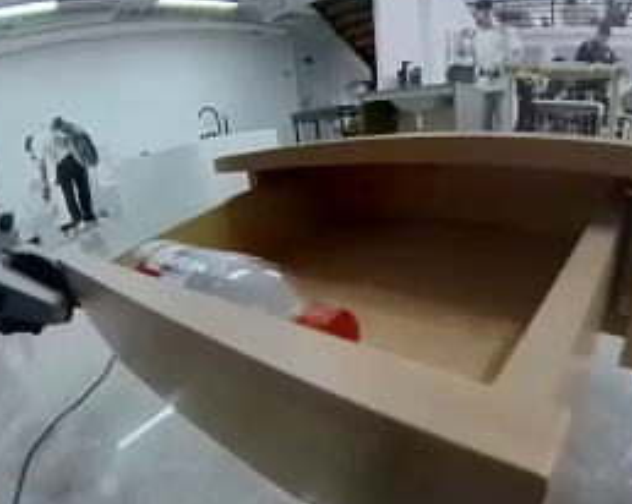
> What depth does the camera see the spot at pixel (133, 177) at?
3.19 m
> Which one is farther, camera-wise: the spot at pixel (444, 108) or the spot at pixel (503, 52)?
the spot at pixel (503, 52)
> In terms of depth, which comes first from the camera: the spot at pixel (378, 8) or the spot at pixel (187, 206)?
the spot at pixel (187, 206)
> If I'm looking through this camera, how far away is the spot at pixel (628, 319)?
0.17 m
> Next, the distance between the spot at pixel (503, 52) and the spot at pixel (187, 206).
2.96 m
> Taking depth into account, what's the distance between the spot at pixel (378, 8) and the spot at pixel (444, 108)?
3.46 m
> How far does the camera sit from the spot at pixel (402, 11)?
4.87 m
